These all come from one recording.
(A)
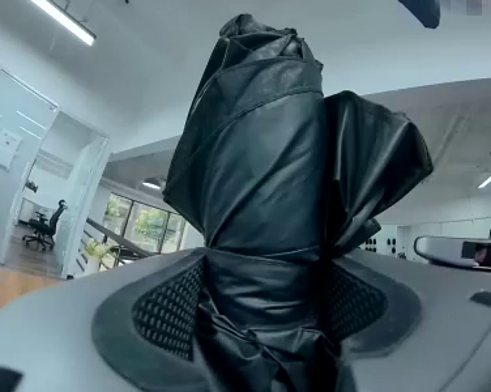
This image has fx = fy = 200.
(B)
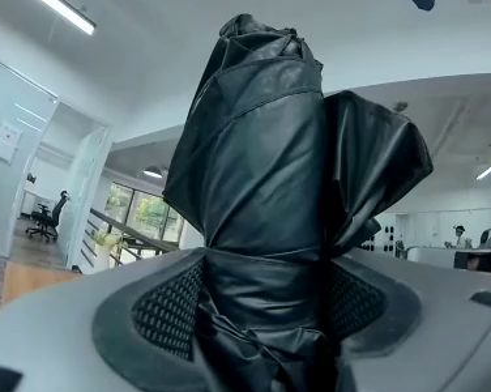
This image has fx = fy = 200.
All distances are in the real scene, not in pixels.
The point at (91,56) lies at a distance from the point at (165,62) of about 0.87 m.
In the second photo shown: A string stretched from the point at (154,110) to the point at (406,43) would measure 2.01 m.
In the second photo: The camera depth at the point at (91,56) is 1.46 m.
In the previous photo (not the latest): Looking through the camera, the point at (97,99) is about 1.71 m away.
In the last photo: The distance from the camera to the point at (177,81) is 1.56 m.
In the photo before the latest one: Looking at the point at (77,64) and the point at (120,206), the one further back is the point at (120,206).
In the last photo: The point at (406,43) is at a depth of 0.62 m.
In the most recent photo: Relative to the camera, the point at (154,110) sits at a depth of 1.67 m.
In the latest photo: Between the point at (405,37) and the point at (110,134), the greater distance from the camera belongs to the point at (110,134).
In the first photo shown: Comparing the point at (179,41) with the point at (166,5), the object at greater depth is the point at (179,41).
